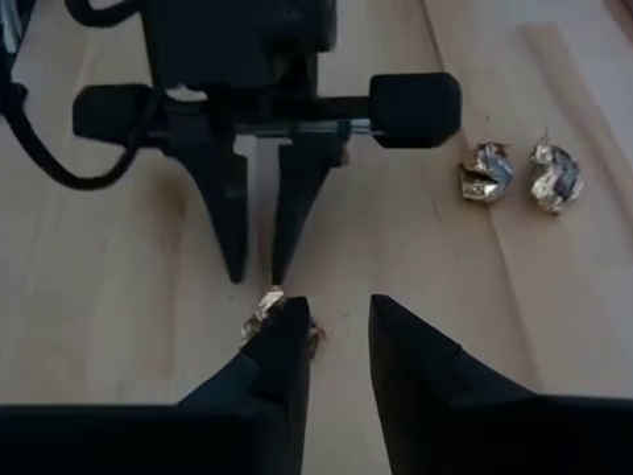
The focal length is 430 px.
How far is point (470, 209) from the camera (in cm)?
25.6
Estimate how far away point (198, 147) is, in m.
0.206
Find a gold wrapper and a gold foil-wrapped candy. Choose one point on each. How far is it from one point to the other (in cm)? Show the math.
Gold wrapper: at (487, 173), depth ≈ 24.9 cm
Gold foil-wrapped candy: at (557, 173), depth ≈ 23.9 cm
Offset across the image ≈ 3.5 cm
Depth offset = 24.9 - 23.9 = 1.0 cm
Distance = √(offset across the image² + depth offset²) = √(3.5² + 1.0²) = 3.6 cm
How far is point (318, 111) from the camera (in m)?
0.204
